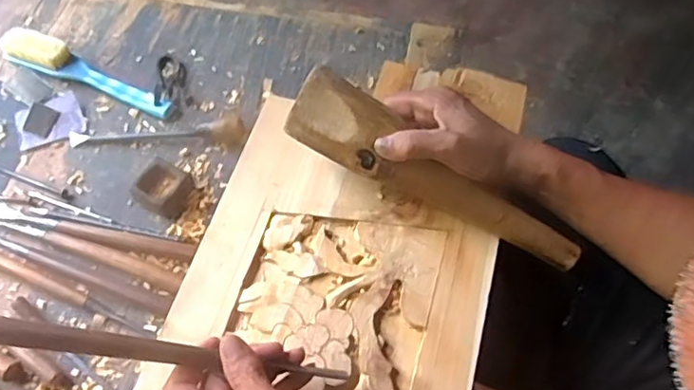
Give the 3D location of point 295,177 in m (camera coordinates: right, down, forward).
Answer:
(-0.049, -0.016, 0.559)

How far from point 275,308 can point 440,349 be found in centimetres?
14.1

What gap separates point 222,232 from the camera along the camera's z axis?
0.536 metres

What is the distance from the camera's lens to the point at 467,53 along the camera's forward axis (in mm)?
1390

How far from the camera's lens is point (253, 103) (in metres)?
0.682

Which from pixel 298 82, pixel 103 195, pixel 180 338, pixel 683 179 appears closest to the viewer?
pixel 180 338

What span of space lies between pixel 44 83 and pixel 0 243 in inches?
8.09

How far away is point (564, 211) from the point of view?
52.2 centimetres

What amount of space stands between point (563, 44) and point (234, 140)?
1016 mm

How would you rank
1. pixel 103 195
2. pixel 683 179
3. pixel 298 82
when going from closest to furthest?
1. pixel 103 195
2. pixel 298 82
3. pixel 683 179

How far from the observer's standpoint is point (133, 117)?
65.8cm

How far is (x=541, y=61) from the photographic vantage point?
1.373 metres

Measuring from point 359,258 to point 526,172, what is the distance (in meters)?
0.162

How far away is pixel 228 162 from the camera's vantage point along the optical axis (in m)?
0.647

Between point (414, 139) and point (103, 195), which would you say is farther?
point (103, 195)

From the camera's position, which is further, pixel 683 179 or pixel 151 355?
pixel 683 179

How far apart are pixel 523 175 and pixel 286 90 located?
0.313m

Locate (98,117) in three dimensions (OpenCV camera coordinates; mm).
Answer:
(-282, -88, 657)

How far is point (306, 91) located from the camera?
501 millimetres

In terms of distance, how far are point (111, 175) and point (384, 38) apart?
0.360m

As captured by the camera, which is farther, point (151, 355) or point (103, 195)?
point (103, 195)

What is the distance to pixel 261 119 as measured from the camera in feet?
1.955

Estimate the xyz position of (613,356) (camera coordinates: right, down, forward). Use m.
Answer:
(0.252, 0.153, 0.559)
